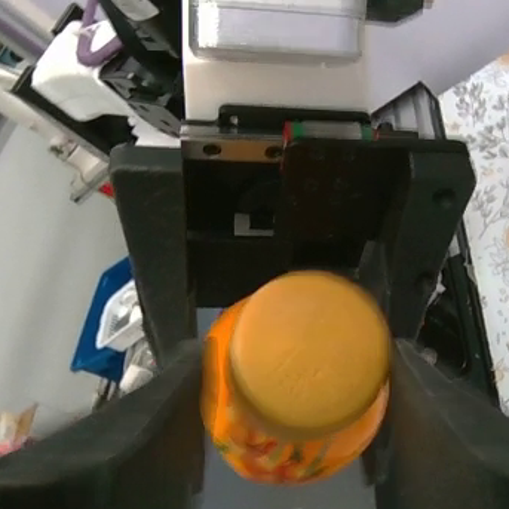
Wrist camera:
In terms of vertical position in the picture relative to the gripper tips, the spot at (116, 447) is further down.
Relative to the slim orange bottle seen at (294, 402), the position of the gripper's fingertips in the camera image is higher.
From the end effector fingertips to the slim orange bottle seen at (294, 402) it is 19mm.
